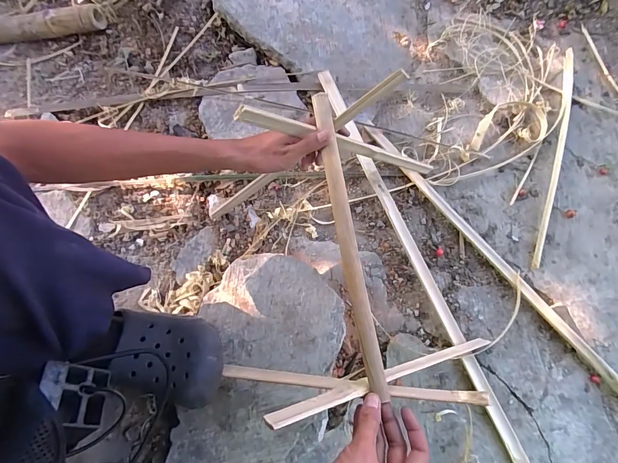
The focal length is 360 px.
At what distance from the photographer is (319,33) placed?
2.564 ft

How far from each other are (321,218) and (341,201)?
0.726ft

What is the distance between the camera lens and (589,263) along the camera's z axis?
653mm

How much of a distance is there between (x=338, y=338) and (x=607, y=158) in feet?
2.212

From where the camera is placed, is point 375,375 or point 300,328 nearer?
point 375,375

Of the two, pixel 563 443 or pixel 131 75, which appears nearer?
pixel 563 443

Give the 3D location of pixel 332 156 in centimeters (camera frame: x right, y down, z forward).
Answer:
(3.3, -10.2, 48.1)

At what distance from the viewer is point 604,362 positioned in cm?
59.2

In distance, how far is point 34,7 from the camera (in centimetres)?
94.9

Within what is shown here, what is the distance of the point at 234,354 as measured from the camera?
1.914 feet

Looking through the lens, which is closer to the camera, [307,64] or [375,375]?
[375,375]

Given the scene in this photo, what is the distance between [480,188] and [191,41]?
2.264ft

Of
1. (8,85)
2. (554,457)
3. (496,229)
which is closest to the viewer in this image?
(554,457)

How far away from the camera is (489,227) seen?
68.4cm

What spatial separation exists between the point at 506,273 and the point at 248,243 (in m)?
0.479

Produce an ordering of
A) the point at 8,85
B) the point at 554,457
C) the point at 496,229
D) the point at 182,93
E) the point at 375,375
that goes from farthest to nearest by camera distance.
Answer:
the point at 8,85, the point at 182,93, the point at 496,229, the point at 554,457, the point at 375,375

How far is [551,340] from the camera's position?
0.622 metres

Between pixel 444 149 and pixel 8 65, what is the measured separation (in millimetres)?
1030

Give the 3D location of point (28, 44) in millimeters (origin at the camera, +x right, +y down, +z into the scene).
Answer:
(-678, -456, 898)

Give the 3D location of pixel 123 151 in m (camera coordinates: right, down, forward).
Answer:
(-0.226, -0.098, 0.450)

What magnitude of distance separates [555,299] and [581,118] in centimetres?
41.0

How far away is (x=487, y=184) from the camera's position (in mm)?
706

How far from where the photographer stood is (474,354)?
0.592 metres
